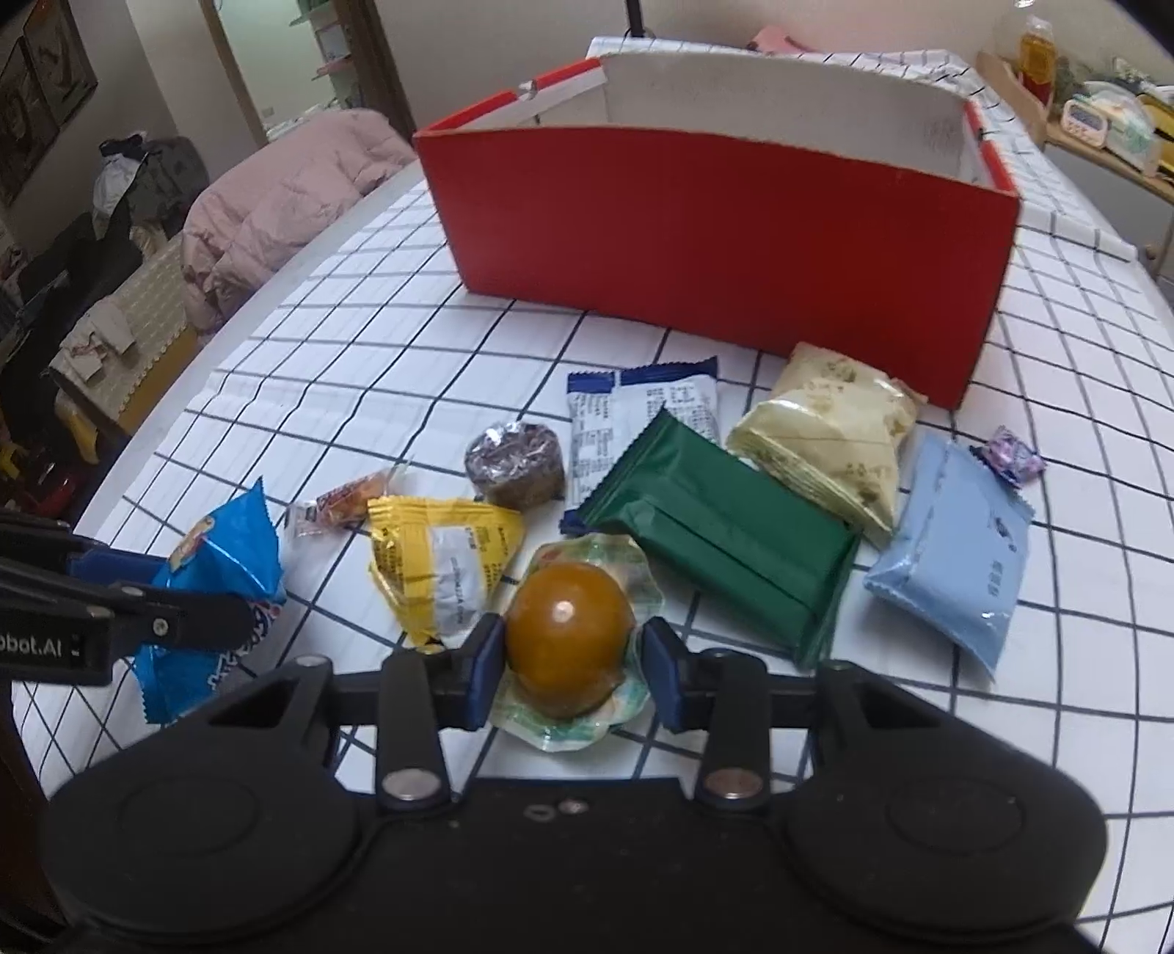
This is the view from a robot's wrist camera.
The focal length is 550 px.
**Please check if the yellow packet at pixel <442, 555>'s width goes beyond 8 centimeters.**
No

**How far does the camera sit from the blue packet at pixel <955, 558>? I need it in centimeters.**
14.6 centimeters

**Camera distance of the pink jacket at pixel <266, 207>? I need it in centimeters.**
82.5 centimeters

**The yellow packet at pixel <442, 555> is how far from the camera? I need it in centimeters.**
16.7 centimeters

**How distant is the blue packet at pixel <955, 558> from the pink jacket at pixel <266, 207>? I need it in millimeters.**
1147 millimeters

